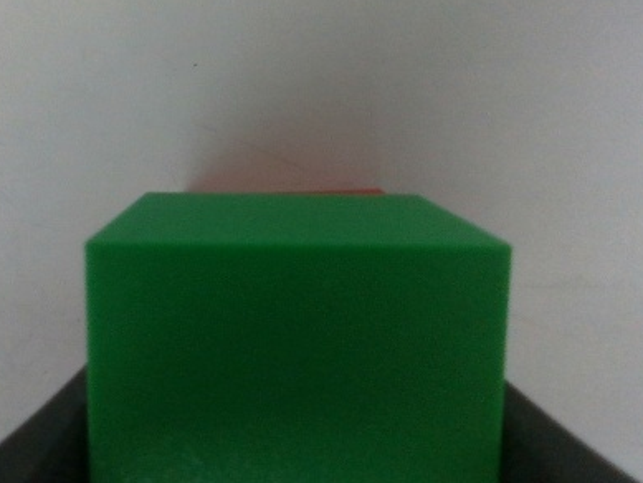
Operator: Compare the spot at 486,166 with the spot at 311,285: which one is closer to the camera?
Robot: The spot at 311,285.
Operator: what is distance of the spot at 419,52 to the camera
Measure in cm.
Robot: 18.6 cm.
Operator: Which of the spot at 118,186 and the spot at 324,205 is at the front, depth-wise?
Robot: The spot at 324,205.
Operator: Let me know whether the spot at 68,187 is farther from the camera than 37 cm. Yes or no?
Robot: No.
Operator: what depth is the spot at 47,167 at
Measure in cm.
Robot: 18.1 cm.
